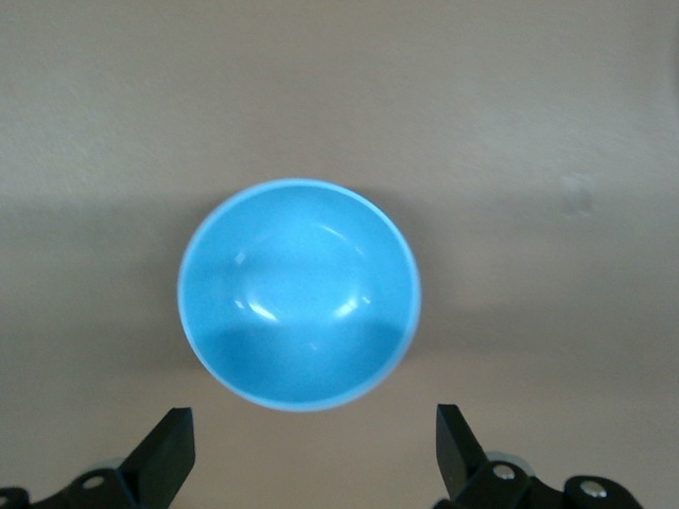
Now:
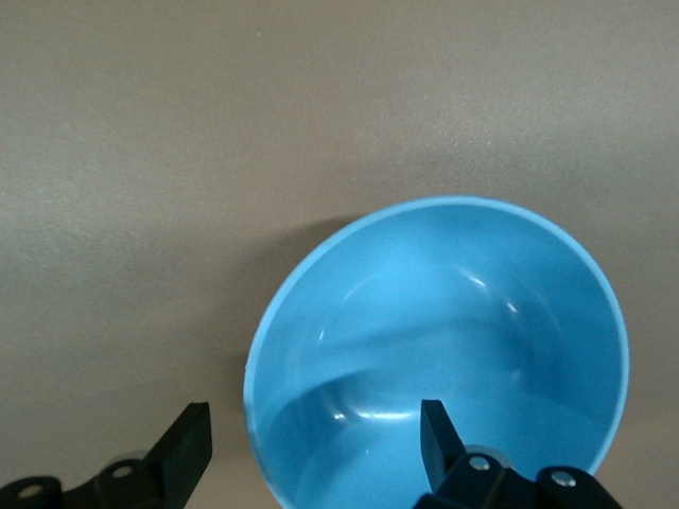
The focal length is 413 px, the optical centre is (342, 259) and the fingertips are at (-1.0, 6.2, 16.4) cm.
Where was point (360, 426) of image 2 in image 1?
[254, 317]
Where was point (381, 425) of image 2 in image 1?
[267, 320]
